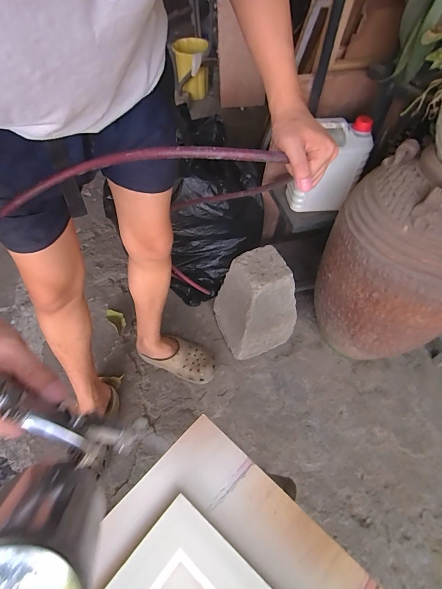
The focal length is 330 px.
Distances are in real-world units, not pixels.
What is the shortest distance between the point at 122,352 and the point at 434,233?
2.842 ft

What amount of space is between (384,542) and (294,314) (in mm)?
591

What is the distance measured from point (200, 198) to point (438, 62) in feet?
1.984

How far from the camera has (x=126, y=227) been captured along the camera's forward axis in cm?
62.9

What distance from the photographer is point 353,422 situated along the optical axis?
36.85 inches

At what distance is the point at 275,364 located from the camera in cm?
102.5

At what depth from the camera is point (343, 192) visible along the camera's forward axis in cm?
86.1

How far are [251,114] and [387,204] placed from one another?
1584 mm

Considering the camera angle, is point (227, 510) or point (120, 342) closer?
point (227, 510)

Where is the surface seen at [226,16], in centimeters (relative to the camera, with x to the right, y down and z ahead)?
(2.8, -139.8, 164.6)

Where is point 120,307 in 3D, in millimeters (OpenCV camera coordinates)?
(-340, 43, 1109)

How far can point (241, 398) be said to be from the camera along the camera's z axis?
958 mm

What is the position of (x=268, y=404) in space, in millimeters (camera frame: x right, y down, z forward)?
(139, 319, 948)

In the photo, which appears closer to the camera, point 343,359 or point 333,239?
point 333,239

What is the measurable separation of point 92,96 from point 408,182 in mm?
584

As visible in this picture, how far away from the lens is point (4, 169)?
0.434m

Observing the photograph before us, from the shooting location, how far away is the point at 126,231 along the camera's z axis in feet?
2.080

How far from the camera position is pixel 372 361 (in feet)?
3.481

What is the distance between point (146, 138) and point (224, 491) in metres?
0.526

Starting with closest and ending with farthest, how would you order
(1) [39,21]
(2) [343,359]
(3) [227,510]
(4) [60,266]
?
(1) [39,21] → (3) [227,510] → (4) [60,266] → (2) [343,359]

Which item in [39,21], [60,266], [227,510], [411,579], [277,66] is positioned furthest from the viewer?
[411,579]

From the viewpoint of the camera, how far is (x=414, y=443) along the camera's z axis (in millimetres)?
908
